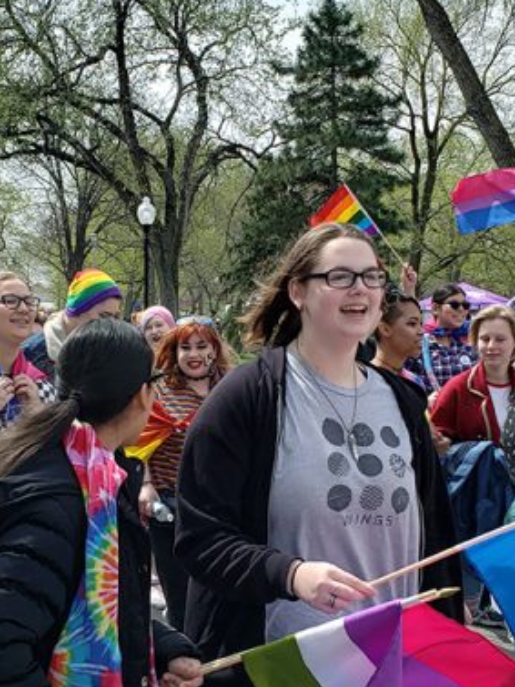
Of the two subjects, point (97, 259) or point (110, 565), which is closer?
point (110, 565)

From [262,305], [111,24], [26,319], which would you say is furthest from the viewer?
[111,24]

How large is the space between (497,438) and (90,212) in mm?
38438

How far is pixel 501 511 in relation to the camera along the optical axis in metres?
5.70

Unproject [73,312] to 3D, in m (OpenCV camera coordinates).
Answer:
(-0.95, -0.16, 5.65)

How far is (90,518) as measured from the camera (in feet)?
6.90

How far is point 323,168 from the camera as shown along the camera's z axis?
33.6 m

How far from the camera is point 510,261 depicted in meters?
41.3

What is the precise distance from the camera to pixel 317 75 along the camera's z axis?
33.7 m

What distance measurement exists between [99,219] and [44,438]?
45.8 metres

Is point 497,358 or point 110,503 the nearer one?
point 110,503

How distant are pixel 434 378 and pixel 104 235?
140 feet

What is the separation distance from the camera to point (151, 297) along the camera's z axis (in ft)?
105

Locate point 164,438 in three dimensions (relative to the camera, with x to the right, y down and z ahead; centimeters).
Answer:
(-48, 48, 569)

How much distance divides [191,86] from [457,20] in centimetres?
966

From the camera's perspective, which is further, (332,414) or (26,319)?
(26,319)

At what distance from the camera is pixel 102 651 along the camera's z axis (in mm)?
2109

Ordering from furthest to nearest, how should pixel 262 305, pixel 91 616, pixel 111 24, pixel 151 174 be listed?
pixel 151 174 → pixel 111 24 → pixel 262 305 → pixel 91 616

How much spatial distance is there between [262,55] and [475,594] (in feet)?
85.9

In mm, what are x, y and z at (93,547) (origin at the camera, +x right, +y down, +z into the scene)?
(-312, 387, 2099)

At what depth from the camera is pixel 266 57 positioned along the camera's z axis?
102 feet

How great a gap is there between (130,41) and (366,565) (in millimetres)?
28304

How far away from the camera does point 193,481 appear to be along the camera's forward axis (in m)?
2.65
